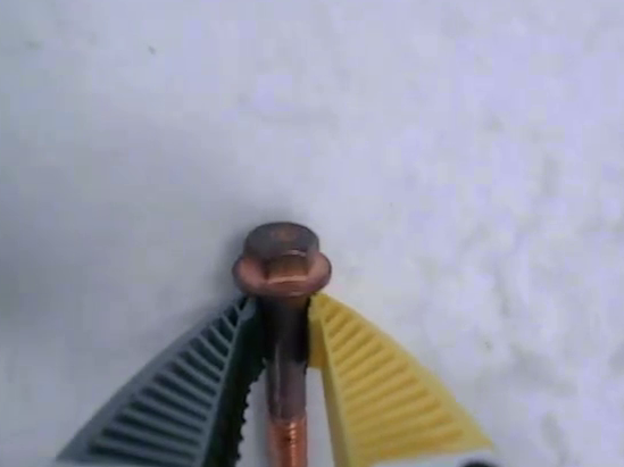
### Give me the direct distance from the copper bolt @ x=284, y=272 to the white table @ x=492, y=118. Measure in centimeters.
In the real scene, the copper bolt @ x=284, y=272 and the white table @ x=492, y=118 are separated by 5.9 cm, point to point.

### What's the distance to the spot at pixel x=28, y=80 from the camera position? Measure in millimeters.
The distance from the camera to the spot at pixel x=28, y=80 is 116 mm.

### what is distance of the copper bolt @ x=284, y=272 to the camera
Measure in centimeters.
Relative to the camera, the copper bolt @ x=284, y=272 sits at a depth of 11.1 cm.

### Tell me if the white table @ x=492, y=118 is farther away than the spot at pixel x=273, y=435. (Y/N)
N

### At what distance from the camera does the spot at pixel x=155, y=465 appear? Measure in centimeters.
Measured from the camera, the spot at pixel x=155, y=465 is 8.0 cm away.

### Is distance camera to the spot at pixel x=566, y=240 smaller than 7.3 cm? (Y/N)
N

